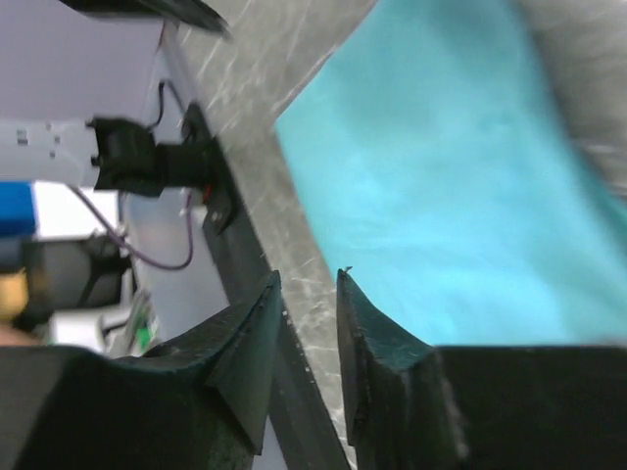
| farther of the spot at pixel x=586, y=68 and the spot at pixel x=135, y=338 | spot at pixel x=135, y=338 |
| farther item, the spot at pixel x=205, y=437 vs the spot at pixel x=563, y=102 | spot at pixel x=563, y=102 |
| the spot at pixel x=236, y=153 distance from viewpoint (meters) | 0.487 |
